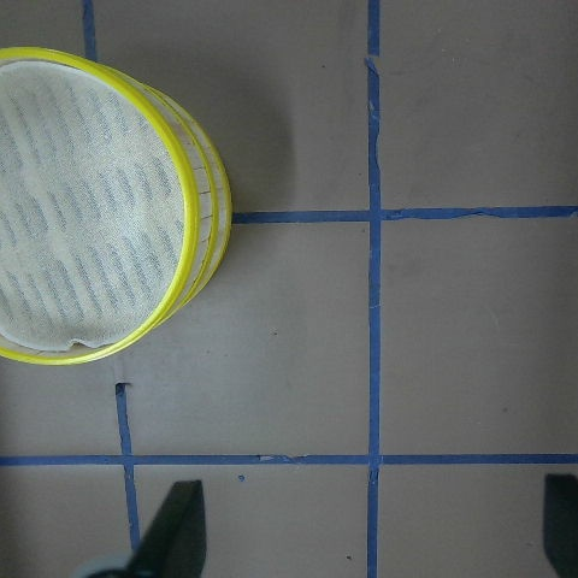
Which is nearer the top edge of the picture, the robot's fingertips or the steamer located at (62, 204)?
The steamer located at (62, 204)
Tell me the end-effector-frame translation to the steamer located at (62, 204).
Left 0.211 m, up 0.097 m and forward 0.263 m
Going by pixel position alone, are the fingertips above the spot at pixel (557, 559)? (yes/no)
Yes
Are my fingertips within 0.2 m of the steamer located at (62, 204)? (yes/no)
No
